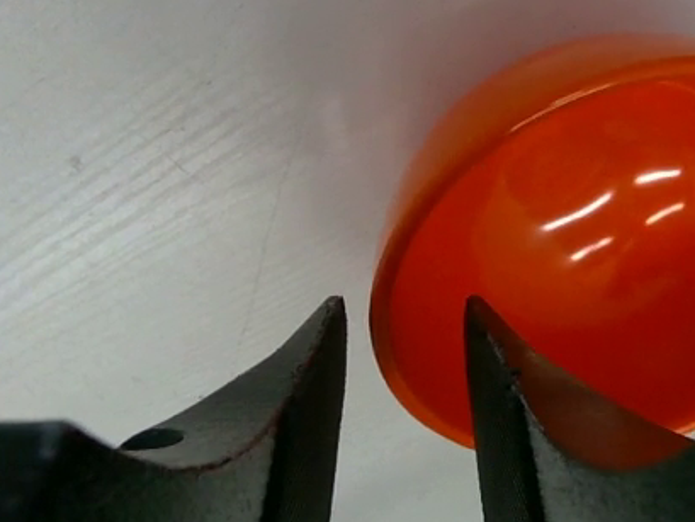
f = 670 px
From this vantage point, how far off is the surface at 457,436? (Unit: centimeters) About 15.8 cm.
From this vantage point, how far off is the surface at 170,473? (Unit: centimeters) About 4.5 cm.
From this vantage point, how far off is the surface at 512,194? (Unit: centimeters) About 17.3 cm.
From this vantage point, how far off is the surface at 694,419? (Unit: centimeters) About 16.4 cm.
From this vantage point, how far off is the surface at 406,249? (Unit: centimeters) About 12.4 cm.
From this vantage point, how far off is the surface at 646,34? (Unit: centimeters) About 15.2 cm.
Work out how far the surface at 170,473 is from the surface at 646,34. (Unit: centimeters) Estimated: 15.2 cm.
